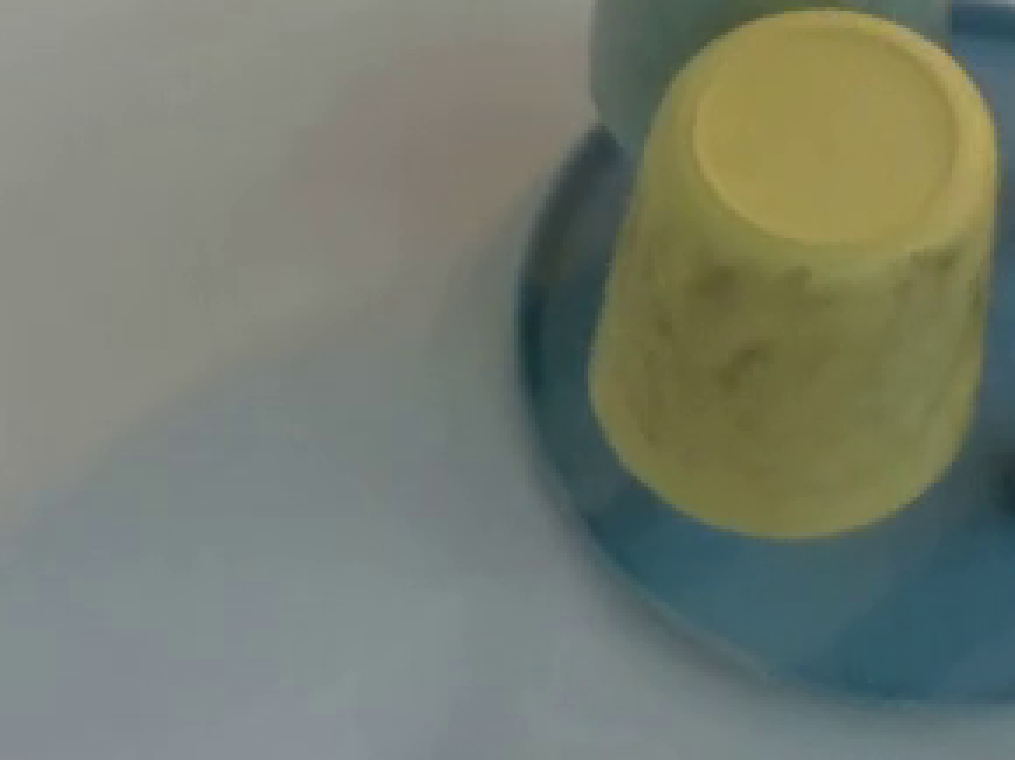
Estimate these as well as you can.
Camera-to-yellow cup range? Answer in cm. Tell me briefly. The yellow cup sits 37.0 cm from the camera.
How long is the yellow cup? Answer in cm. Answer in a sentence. The real-world length of the yellow cup comes to approximately 10.2 cm.
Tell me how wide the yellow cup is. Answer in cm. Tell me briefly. The true width of the yellow cup is 6.7 cm.
